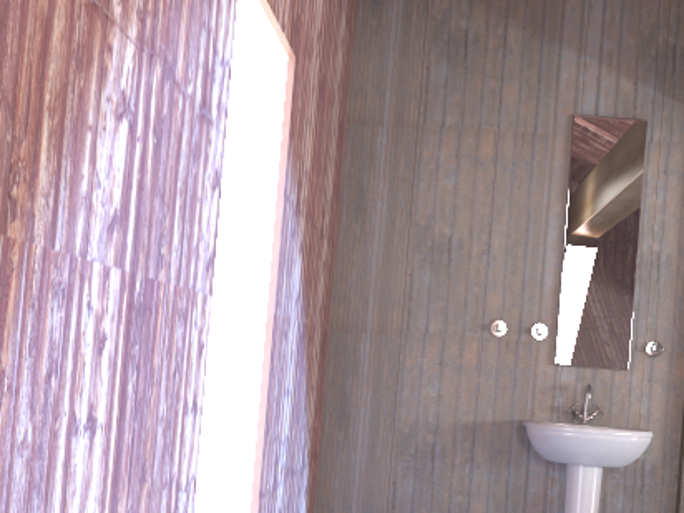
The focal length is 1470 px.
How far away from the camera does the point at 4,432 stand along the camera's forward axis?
1990 millimetres

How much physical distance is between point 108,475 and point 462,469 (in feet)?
14.8

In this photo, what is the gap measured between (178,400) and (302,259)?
7.87 ft

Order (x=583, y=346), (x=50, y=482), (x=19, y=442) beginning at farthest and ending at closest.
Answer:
(x=583, y=346), (x=50, y=482), (x=19, y=442)

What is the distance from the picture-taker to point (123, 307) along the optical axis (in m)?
2.65

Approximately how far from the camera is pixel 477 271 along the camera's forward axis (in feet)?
23.1

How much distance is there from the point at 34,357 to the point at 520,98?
5.23 m

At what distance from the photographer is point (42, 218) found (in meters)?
2.10

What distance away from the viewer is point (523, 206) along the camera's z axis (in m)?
7.05

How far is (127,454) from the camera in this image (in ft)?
9.07

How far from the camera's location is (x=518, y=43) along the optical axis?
7107 mm

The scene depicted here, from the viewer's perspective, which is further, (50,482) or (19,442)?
(50,482)

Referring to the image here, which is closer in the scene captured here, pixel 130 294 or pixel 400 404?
pixel 130 294

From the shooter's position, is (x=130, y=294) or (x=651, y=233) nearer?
(x=130, y=294)

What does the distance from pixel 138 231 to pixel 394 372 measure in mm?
4389

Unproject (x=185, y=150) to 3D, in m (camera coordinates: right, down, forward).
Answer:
(-0.33, -0.22, 3.12)

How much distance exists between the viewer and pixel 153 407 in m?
2.98

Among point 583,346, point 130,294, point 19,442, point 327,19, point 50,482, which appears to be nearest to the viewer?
point 19,442

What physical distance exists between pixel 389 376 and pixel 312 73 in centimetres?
202

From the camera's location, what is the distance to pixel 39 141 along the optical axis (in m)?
2.06

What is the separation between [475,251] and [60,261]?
4951 millimetres

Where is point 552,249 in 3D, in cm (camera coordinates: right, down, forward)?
(101, -3, 703)

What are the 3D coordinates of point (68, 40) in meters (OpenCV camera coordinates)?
(-0.40, -0.31, 2.18)
